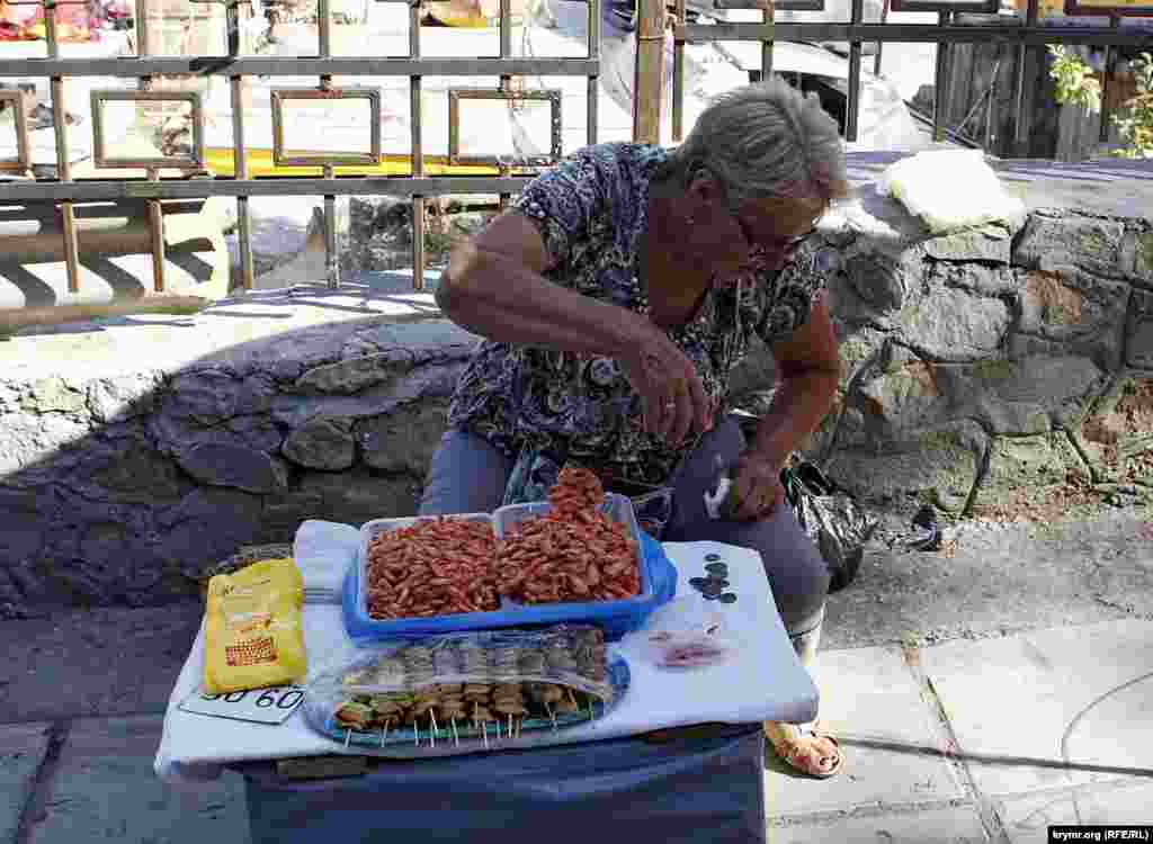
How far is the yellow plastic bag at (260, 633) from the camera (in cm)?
213.9
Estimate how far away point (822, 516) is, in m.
3.40
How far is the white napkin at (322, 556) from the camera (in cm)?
243.8
